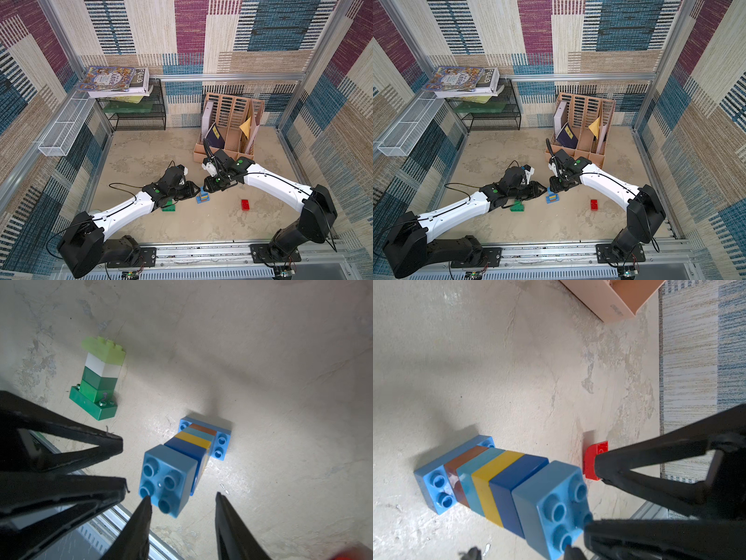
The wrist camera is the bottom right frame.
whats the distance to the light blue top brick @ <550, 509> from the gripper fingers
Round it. Around 2 centimeters, I'd say.
